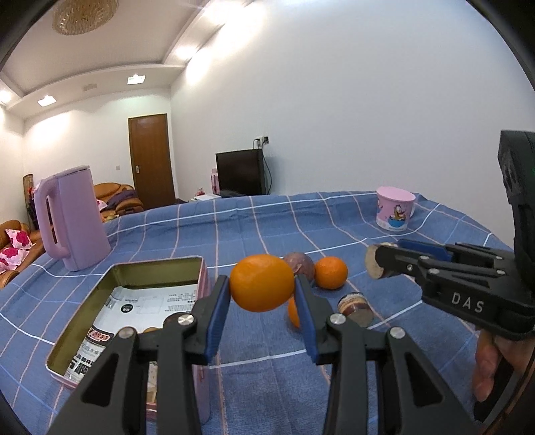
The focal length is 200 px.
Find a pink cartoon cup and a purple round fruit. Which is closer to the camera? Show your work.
Pink cartoon cup: at (394, 203), depth ≈ 37.9 cm
Purple round fruit: at (300, 262), depth ≈ 23.6 cm
Compare the depths: 23.6 < 37.9
Closer: purple round fruit
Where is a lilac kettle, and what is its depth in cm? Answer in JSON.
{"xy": [92, 239], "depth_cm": 33.2}
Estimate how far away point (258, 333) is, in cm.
18.9
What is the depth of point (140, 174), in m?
3.62
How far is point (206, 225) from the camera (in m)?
0.45
